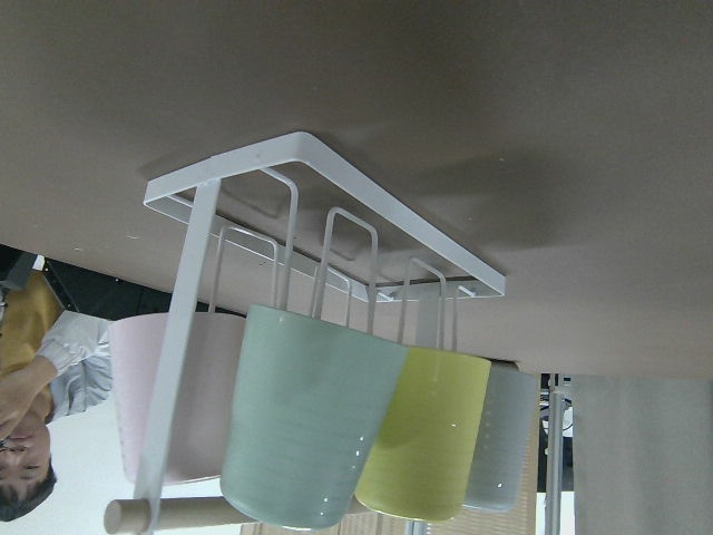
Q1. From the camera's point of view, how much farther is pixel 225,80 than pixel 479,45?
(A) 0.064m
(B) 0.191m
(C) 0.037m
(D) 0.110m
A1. C

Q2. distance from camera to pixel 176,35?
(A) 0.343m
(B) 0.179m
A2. B

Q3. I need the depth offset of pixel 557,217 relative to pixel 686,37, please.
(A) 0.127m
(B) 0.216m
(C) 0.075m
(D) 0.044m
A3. A

